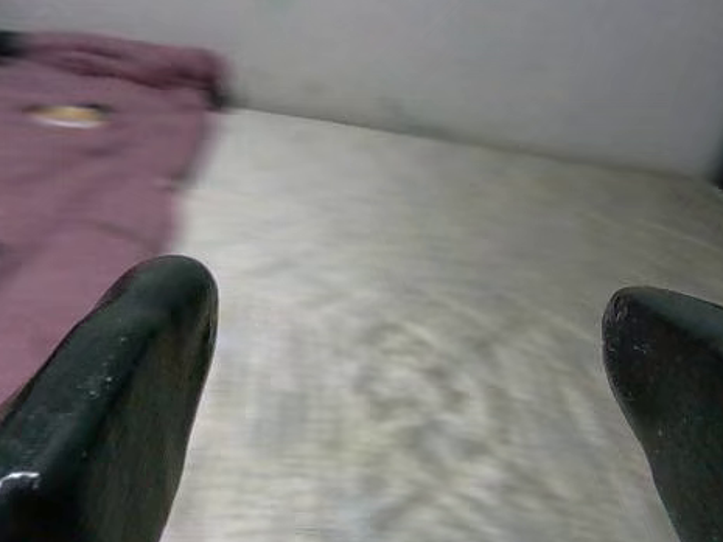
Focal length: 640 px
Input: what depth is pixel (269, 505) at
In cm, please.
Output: 54.5 centimeters
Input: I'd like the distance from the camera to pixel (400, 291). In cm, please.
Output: 87.6 centimeters
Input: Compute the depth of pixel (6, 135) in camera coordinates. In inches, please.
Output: 40.1 inches
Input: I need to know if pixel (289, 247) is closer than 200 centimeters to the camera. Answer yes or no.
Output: Yes
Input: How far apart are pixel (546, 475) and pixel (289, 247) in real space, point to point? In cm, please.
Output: 47.9 centimeters
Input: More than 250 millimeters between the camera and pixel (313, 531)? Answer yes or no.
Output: Yes
